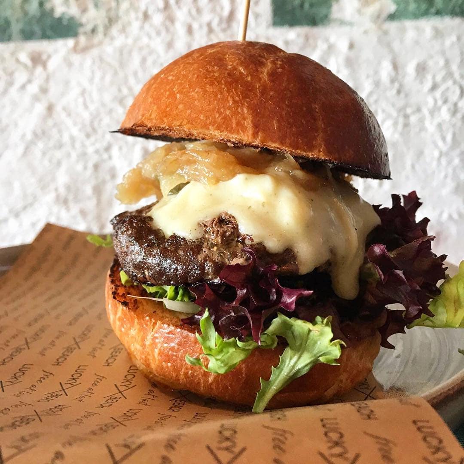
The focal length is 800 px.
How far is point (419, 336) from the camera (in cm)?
36.6
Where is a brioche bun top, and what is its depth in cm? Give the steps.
Location: (261, 105)
Endpoints: (144, 85), (380, 129)
Span in pixels = √((380 - 144)² + (129 - 85)²) = 240 px
Real span ≈ 9.2 cm
Depth = focal length · real span / span in pixels = 800 · 9.2 / 240 = 30.7 cm
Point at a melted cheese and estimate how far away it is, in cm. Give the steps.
Location: (281, 219)
Endpoints: (164, 197), (364, 238)
Span in pixels = √((364 - 164)² + (238 - 197)²) = 204 px
Real span ≈ 7.9 cm
Depth = focal length · real span / span in pixels = 800 · 7.9 / 204 = 31.0 cm
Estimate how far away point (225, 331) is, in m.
0.29
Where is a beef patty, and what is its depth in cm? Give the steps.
Location: (186, 252)
Endpoints: (114, 244), (294, 256)
Span in pixels = √((294 - 114)² + (256 - 244)²) = 180 px
Real span ≈ 6.9 cm
Depth = focal length · real span / span in pixels = 800 · 6.9 / 180 = 30.7 cm
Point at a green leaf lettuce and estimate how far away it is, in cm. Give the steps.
Location: (289, 362)
Endpoints: (185, 358), (340, 347)
Span in pixels = √((340 - 185)² + (358 - 347)²) = 155 px
Real span ≈ 5.6 cm
Depth = focal length · real span / span in pixels = 800 · 5.6 / 155 = 28.9 cm
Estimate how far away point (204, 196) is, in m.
0.31
